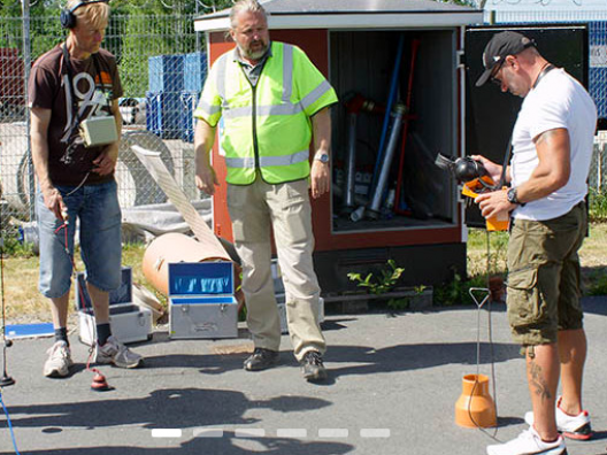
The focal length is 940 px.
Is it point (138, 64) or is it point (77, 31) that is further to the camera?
point (138, 64)

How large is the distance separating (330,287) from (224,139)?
6.11 ft

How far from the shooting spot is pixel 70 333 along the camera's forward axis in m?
6.64

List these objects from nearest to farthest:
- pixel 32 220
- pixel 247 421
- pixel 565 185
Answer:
1. pixel 565 185
2. pixel 247 421
3. pixel 32 220

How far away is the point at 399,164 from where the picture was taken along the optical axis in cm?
837

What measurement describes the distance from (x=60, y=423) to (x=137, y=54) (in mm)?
5927

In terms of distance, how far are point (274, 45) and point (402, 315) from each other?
8.03ft

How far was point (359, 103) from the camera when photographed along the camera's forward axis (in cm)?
830

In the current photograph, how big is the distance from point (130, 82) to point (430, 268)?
180 inches

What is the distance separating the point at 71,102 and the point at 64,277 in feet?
3.40

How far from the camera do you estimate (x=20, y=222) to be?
32.9ft

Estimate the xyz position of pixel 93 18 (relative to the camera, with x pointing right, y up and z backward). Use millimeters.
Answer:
(-1181, 1175, -5277)

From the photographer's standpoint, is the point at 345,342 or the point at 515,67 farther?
the point at 345,342

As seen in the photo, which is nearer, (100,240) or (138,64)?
(100,240)

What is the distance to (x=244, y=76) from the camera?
18.3ft

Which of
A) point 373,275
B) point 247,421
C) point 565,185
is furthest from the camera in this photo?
point 373,275

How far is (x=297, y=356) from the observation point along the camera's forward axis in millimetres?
5541

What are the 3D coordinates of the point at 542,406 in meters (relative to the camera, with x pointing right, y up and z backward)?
(1.05, -0.79, -4.19)

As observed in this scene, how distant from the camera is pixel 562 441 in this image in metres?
4.22

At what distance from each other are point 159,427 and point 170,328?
1.57 meters

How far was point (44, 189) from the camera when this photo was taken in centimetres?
536

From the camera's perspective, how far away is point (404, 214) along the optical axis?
27.4 ft

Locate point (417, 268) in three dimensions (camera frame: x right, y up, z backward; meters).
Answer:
(0.89, -0.32, -7.37)
